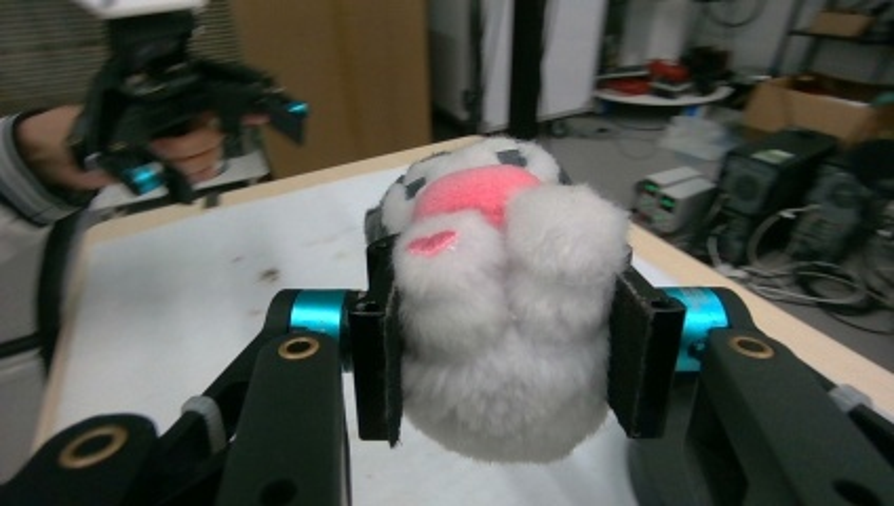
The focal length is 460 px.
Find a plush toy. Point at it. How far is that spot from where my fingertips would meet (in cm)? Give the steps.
Where the fingertips would meet: pixel (483, 278), depth ≈ 11.2 cm
Plush toy: pixel (507, 317), depth ≈ 8.1 cm
Forward = object depth − fingertip depth = 8.1 − 11.2 = -3.1 cm
Right of the fingertips ≈ 0.2 cm
Down from the fingertips ≈ 0.5 cm
Total distance = √(forward² + right² + down²) = √((-3.1)² + 0.2² + 0.5²) = 3.1 cm
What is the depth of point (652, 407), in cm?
7.8
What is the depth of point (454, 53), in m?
2.244
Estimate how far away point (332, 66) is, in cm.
182.4
